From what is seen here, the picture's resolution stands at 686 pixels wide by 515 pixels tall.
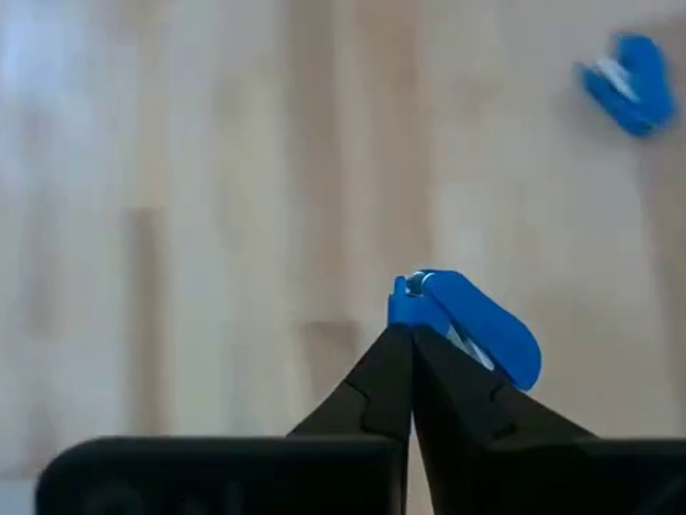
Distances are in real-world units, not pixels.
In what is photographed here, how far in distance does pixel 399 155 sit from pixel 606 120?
9.6cm

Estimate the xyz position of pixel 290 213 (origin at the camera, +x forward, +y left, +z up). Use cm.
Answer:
(26.0, 2.8, 2.4)

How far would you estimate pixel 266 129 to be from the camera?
0.274 m

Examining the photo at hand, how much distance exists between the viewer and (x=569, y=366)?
191 millimetres

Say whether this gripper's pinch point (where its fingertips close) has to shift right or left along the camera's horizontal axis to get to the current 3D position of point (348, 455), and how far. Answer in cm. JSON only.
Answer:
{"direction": "left", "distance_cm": 1.6}

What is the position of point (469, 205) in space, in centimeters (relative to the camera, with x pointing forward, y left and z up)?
(21.7, -6.0, 2.5)

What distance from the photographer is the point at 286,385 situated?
0.815 ft

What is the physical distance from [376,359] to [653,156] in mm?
172

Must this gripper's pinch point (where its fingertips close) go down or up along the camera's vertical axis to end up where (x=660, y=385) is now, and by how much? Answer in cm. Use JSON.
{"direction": "down", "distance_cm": 3.1}

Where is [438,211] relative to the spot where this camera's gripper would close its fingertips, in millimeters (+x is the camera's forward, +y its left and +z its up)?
(115, -30, 43)

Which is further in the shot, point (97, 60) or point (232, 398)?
point (97, 60)

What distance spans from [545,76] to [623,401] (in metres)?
0.147

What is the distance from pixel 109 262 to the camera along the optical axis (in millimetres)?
317

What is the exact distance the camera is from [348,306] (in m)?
0.238

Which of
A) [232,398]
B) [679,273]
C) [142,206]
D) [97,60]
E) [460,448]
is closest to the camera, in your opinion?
[460,448]

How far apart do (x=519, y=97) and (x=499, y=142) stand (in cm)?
2.3

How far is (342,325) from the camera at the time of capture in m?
0.238

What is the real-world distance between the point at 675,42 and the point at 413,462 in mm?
218

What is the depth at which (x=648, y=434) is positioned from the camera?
17.6 centimetres

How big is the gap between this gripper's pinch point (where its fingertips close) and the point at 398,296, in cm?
1.4

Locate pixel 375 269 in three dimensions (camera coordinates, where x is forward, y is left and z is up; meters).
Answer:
(0.234, -0.017, -0.006)

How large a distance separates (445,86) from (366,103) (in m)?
0.043

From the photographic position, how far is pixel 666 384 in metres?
0.175

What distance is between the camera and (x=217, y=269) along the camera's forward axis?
27.7cm

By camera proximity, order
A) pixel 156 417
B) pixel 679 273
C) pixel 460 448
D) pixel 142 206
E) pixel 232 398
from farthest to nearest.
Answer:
pixel 142 206 → pixel 156 417 → pixel 232 398 → pixel 679 273 → pixel 460 448

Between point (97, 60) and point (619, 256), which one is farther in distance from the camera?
point (97, 60)
